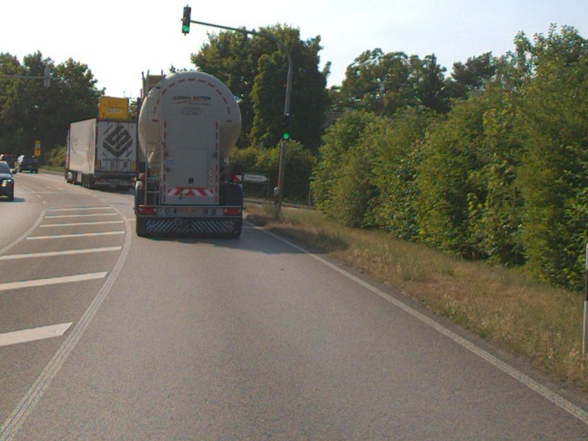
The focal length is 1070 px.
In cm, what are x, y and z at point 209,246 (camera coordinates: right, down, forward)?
(-178, 51, 2234)

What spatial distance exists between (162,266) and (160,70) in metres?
8.20

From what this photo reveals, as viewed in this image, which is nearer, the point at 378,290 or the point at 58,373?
the point at 58,373

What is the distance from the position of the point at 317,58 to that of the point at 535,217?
5051cm

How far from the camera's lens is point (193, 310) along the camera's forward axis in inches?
481

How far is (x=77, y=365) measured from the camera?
333 inches

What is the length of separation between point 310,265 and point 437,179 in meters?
5.07

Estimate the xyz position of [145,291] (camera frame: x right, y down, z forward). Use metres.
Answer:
(-1.94, 0.88, 13.98)

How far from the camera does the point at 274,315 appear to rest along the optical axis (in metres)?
11.7

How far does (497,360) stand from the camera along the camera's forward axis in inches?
364

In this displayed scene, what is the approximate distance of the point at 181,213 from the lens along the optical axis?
24.4 metres

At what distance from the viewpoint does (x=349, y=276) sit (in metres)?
16.5

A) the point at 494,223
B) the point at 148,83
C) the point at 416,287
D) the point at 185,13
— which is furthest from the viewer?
the point at 185,13

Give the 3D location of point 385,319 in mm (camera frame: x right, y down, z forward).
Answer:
(974, 1011, 11592)

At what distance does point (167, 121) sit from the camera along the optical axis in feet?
80.8

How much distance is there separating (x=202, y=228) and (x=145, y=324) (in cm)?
1385

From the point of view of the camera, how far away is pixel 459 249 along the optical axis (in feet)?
71.2

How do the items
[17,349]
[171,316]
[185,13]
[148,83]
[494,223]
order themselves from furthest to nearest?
[185,13]
[148,83]
[494,223]
[171,316]
[17,349]

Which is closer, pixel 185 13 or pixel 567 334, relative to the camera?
pixel 567 334

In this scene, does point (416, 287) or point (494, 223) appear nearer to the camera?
point (416, 287)

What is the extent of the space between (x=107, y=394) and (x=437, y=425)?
7.37 ft

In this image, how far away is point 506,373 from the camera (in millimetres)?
8624

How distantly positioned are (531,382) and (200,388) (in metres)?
2.47
